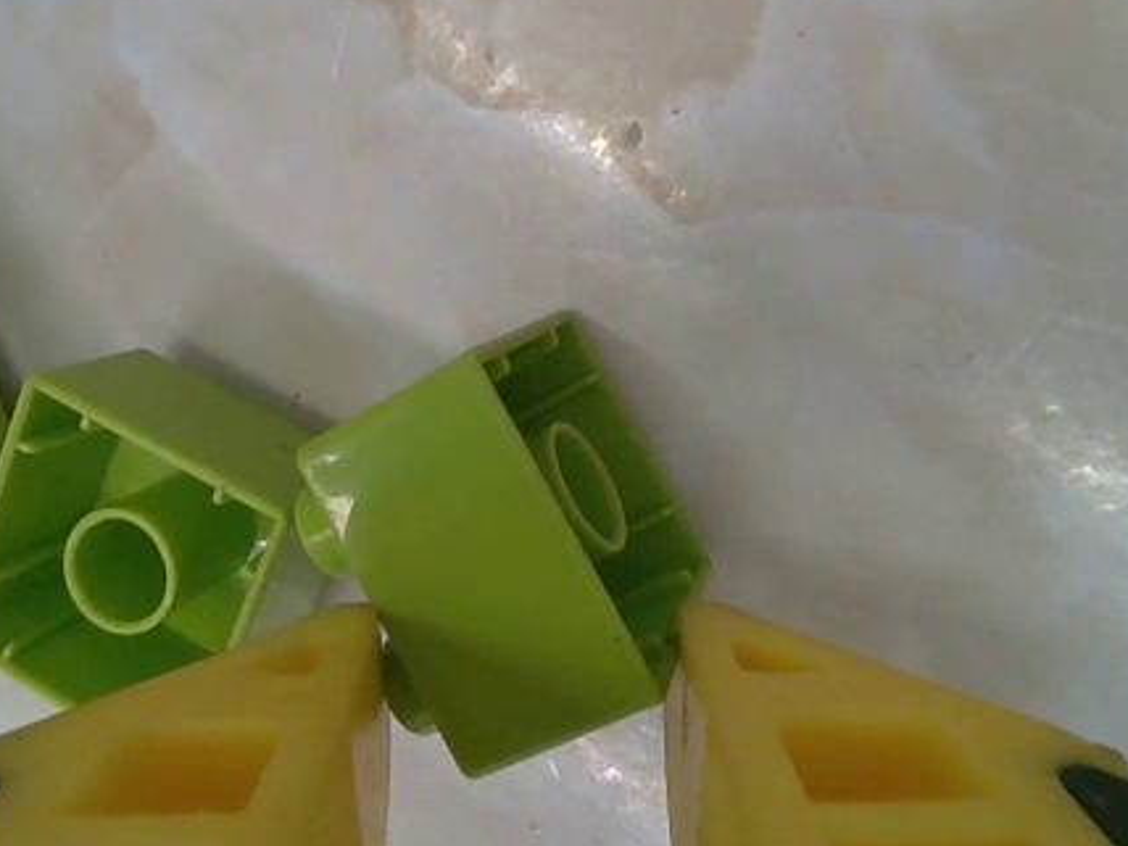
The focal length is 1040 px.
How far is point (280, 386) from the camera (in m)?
0.123
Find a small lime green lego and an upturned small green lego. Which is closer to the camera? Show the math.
Small lime green lego: pixel (494, 562), depth: about 8.4 cm
Upturned small green lego: pixel (112, 536), depth: about 10.8 cm
Comparison: 8.4 < 10.8
Answer: small lime green lego
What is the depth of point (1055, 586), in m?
0.103
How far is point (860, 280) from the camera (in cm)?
10.6
